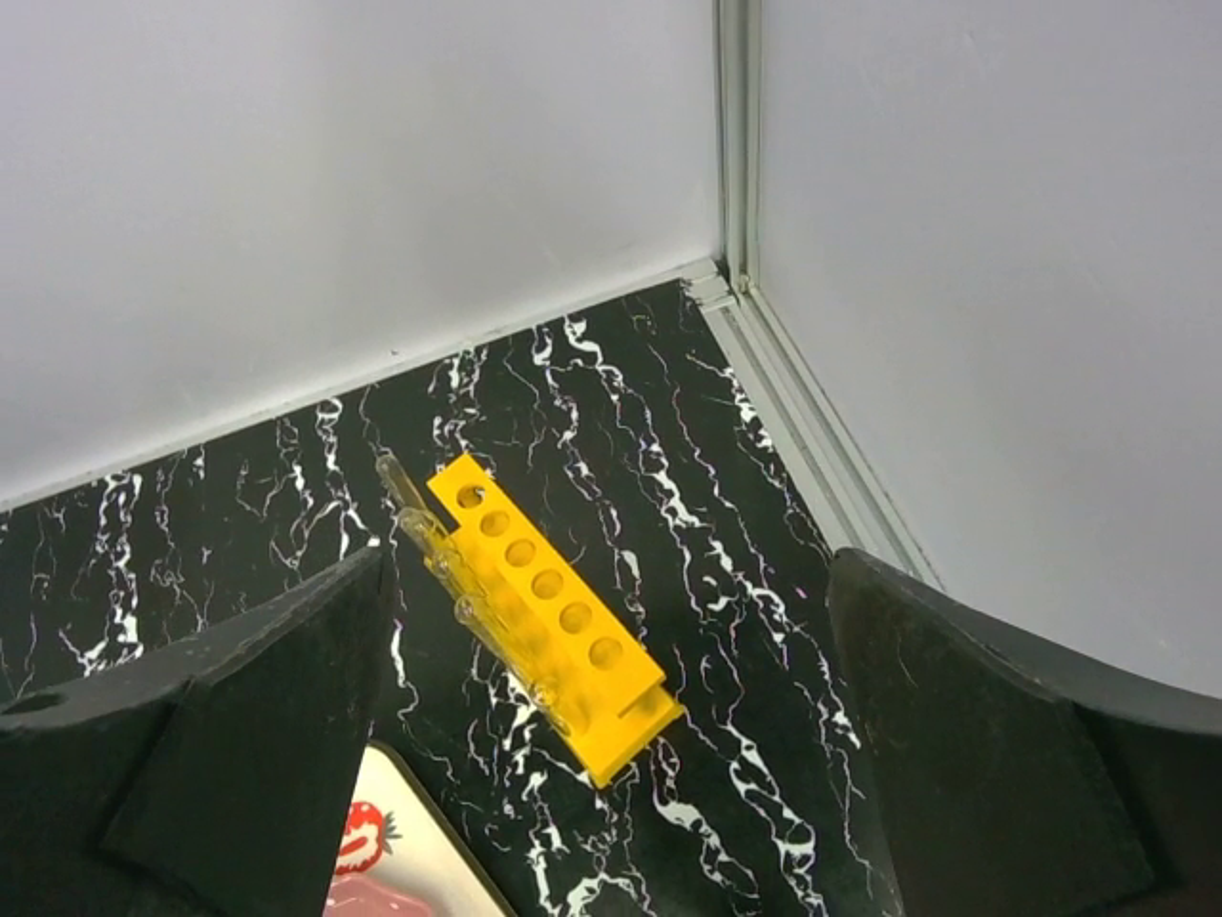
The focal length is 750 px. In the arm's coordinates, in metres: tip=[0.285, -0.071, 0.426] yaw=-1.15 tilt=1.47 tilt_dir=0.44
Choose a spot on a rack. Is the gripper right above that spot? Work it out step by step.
Rack: pixel (554, 621)
Going straight down, the gripper lands at: (711, 847)
Error right in the picture ≈ -0.089 m
Error up in the picture ≈ 0.123 m
Picture right, in the arm's axes = (cos(yaw), sin(yaw)) = (cos(-1.15), sin(-1.15)) = (0.408, -0.913)
Picture up, in the arm's axes = (-sin(yaw), cos(yaw)) = (0.913, 0.408)
Move = error right * picture right + error up * picture up = -0.089 * (0.408, -0.913) + 0.123 * (0.913, 0.408) = (0.076, 0.131) m
Target = tip + move = (0.285, -0.071) + (0.076, 0.131) = (0.361, 0.060) m
Length of the move = sqrt(0.076^2 + 0.131^2) = 0.151 m
Lined up (within 0.02 m)? 0.151 >= 0.02, so no
